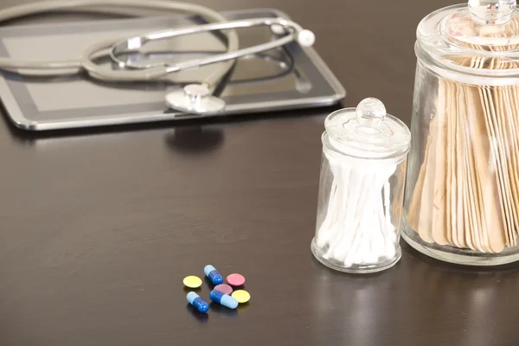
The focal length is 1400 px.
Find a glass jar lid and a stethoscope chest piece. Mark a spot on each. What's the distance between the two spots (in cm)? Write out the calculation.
Glass jar lid: pixel (368, 131), depth ≈ 101.2 cm
Stethoscope chest piece: pixel (195, 100), depth ≈ 126.3 cm
Gap across the image ≈ 14.1 cm
Depth gap = 126.3 - 101.2 = 25.1 cm
Total distance = √(gap across the image² + depth gap²) = √(14.1² + 25.1²) = 28.8 cm
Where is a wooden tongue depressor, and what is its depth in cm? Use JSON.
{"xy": [441, 164], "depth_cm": 102.9}
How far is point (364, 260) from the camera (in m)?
1.032
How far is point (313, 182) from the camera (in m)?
1.150
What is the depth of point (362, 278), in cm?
103.1
